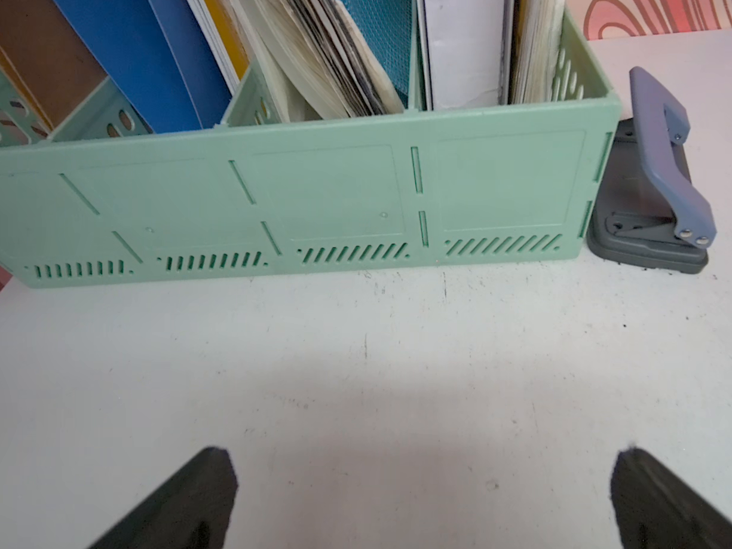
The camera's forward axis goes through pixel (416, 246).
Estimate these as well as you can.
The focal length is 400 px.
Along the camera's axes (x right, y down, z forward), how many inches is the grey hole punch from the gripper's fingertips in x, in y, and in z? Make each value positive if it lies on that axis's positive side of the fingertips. (4.8, -2.5, 4.6)
